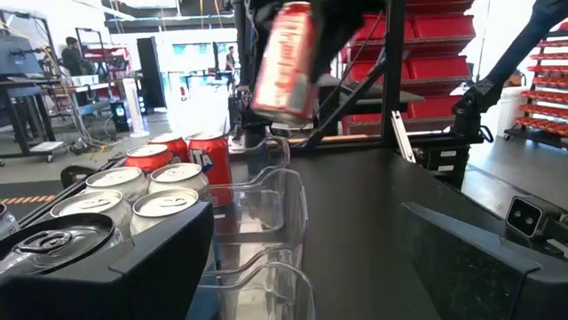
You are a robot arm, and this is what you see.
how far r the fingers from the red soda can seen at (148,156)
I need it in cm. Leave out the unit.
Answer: 35.1
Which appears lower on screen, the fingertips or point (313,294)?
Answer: point (313,294)
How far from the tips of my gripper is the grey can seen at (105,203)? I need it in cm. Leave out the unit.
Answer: 22.7
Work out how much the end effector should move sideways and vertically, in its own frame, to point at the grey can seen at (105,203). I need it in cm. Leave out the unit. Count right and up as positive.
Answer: [-17.3, -6.6]
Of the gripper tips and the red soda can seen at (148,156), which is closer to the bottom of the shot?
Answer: the gripper tips
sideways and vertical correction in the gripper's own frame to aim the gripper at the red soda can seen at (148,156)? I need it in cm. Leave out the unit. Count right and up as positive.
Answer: [-20.2, -7.3]
